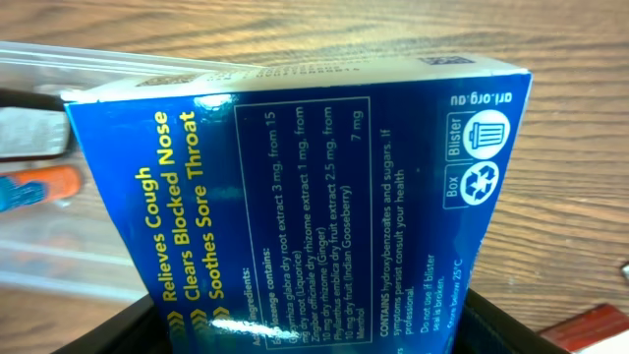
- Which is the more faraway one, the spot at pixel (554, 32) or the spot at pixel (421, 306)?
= spot at pixel (554, 32)
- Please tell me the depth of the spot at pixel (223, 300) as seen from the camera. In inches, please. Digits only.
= 2.6
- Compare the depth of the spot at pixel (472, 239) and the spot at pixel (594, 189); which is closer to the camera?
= spot at pixel (472, 239)
